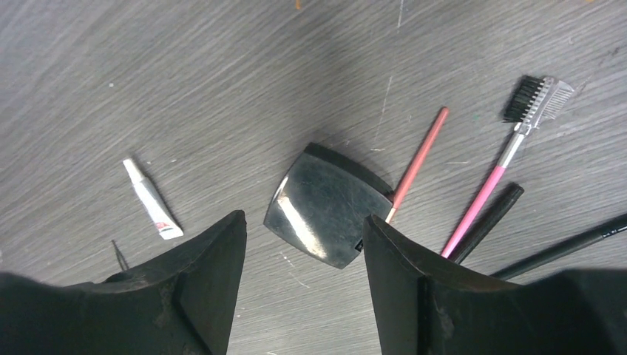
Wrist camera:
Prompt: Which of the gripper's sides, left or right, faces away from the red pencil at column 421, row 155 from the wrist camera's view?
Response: left

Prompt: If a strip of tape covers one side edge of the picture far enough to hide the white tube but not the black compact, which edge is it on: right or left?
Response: left

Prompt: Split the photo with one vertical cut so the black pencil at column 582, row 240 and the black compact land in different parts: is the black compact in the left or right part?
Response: left

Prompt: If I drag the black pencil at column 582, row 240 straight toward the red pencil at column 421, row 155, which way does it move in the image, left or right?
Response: left

